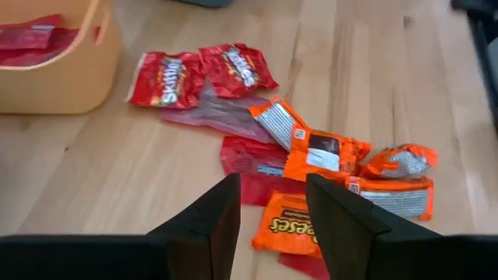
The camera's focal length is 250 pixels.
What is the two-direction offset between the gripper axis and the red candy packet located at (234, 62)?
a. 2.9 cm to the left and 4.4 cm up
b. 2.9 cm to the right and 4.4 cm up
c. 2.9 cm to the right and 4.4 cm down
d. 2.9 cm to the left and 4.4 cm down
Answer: a
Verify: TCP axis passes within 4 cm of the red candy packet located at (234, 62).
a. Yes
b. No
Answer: b
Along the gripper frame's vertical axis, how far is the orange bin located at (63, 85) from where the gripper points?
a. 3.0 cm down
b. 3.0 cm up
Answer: b
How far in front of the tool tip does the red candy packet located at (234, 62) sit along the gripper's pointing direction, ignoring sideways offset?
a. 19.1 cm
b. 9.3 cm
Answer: a
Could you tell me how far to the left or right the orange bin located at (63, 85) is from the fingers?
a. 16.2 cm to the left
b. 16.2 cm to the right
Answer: a
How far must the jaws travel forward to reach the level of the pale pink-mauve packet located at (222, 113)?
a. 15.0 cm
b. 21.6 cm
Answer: a
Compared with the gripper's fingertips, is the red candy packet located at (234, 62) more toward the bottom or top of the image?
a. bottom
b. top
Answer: b
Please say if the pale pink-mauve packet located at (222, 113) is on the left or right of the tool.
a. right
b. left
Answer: b
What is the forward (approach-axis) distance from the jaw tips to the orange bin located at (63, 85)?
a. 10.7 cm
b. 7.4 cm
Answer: a
